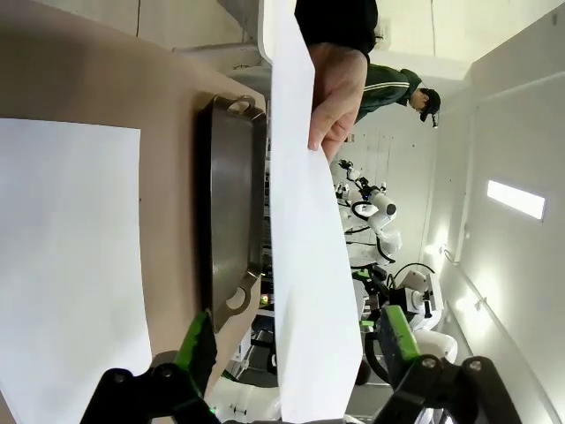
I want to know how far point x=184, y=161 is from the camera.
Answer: Approximately 42.4 centimetres.
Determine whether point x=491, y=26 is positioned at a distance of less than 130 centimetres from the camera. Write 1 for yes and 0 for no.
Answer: 0
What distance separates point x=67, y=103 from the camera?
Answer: 20.7 centimetres.
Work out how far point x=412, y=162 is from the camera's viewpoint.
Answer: It's 458.7 centimetres away.
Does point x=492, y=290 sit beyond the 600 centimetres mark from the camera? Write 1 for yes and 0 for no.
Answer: 0
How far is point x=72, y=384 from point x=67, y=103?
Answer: Straight line: 25.3 centimetres.
